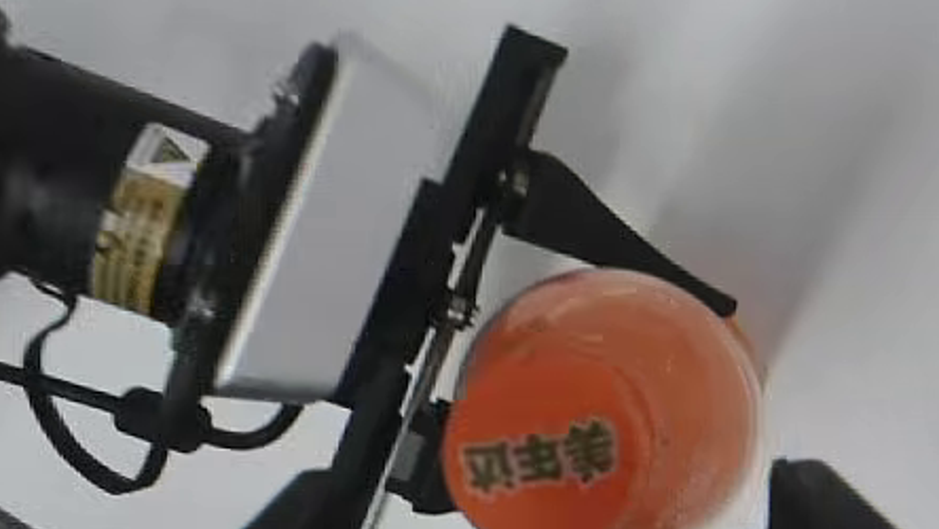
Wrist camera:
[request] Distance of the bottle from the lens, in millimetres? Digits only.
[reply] 145
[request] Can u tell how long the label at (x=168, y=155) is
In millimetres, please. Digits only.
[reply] 46
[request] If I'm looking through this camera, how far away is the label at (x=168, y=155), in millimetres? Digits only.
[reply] 251
